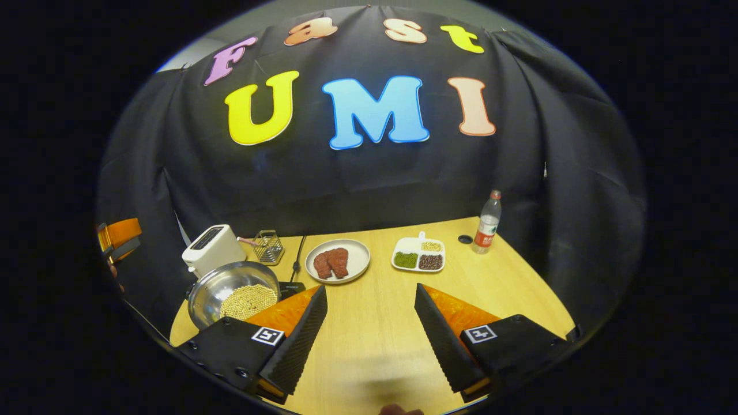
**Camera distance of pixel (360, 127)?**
0.568 m.

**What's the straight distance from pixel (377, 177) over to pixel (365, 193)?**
0.084 m.

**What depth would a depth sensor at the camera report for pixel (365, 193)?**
0.693 m.

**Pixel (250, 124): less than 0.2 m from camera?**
Nope.

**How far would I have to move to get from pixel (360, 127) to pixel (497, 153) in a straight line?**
0.581 m.

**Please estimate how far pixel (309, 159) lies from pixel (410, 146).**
0.364 m.

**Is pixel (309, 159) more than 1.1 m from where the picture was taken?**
Nope.

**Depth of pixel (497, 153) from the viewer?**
0.615 m.

